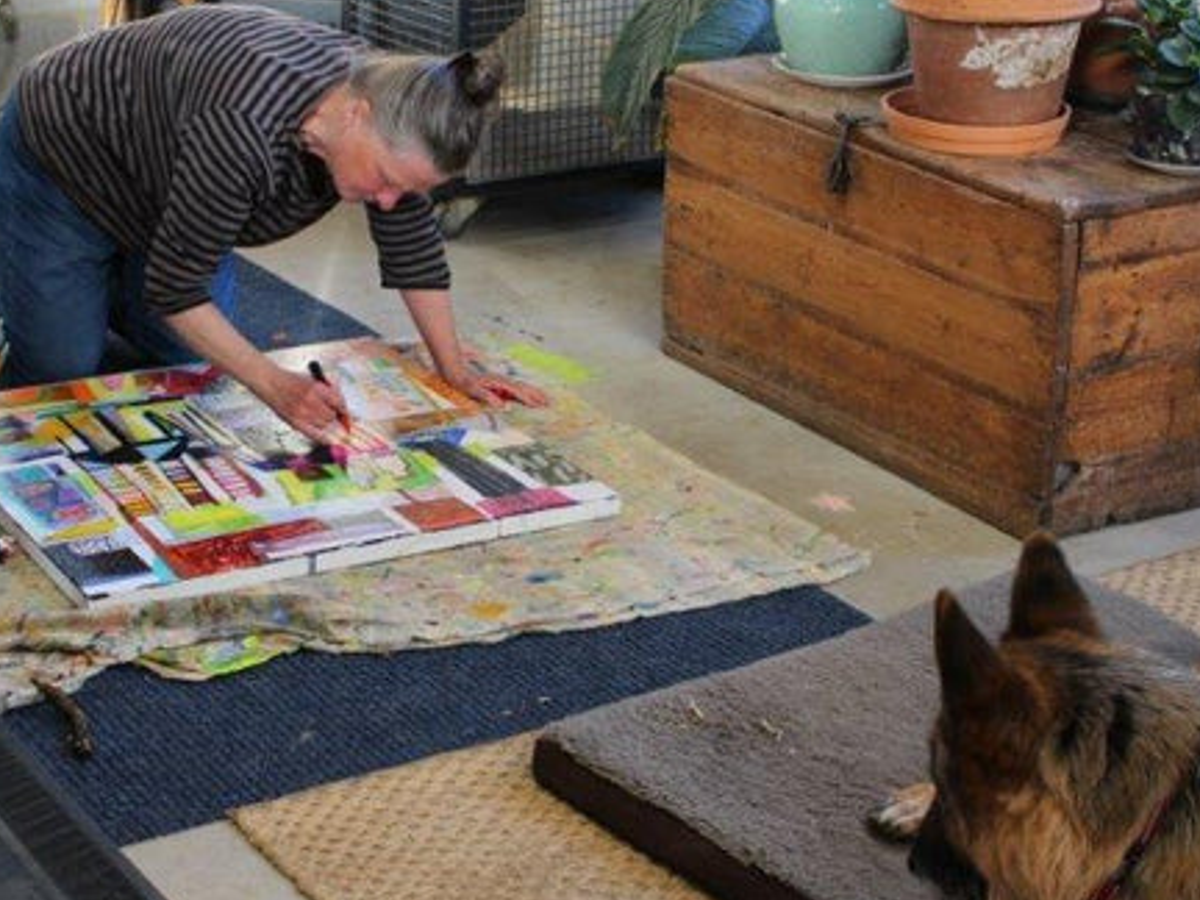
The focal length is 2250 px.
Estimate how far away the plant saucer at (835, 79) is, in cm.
363.1
